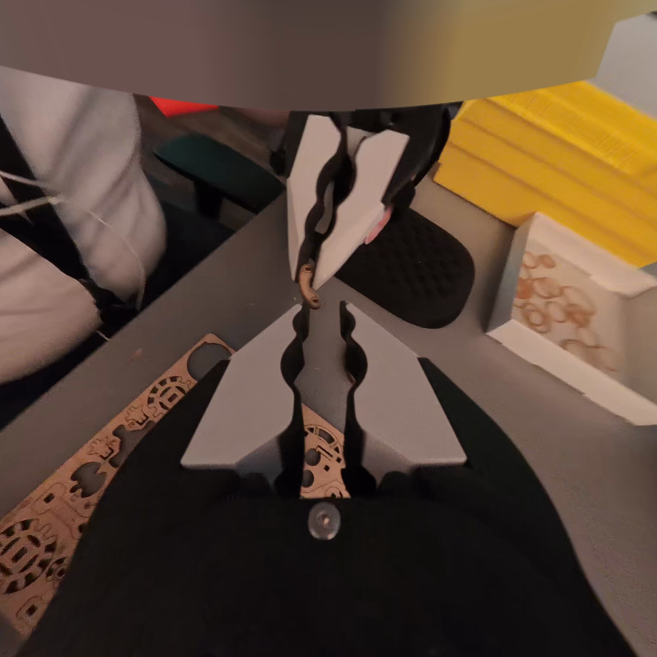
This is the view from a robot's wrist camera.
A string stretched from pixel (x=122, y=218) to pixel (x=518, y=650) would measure 14.3 inches.
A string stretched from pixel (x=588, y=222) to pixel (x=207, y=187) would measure 20.4 inches.
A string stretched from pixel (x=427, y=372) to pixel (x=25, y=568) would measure 8.7 inches.
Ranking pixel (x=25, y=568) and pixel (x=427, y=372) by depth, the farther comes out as pixel (x=25, y=568).
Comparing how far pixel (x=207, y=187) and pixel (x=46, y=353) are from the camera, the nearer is pixel (x=46, y=353).
